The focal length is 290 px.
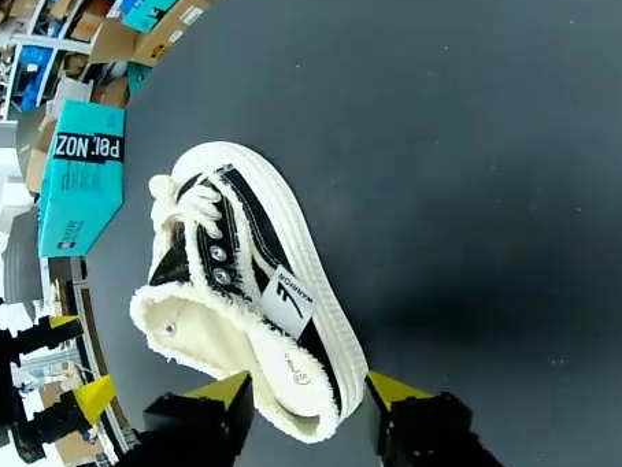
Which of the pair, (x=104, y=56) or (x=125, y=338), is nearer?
(x=125, y=338)

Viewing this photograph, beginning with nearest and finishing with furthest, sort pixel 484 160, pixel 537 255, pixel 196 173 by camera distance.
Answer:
pixel 537 255 → pixel 484 160 → pixel 196 173

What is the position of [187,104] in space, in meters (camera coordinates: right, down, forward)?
(-0.161, -0.175, 0.330)

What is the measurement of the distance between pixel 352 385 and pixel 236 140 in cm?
24.1

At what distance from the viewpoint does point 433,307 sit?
16.8 cm

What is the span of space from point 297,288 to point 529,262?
0.149 m

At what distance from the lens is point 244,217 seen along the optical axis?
19.3 cm

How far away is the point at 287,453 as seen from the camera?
0.228 metres

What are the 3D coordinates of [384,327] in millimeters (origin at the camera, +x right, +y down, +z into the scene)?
(51, 64, 186)

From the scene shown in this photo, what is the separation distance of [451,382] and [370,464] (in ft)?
0.355

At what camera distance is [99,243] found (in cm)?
52.4

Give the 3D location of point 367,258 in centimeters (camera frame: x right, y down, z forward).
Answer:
(3.9, 1.7, 19.5)

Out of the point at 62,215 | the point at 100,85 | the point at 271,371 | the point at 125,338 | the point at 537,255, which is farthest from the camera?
the point at 100,85

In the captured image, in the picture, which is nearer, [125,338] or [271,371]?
[271,371]

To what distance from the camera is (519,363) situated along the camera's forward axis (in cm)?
13.3

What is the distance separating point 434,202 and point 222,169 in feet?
0.508

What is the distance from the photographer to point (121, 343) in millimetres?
456

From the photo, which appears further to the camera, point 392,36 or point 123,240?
point 123,240

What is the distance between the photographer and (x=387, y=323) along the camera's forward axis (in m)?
0.185

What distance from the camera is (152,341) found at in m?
0.166

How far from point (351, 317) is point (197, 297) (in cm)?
11.1

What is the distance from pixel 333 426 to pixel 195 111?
359 mm

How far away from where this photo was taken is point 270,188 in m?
0.212
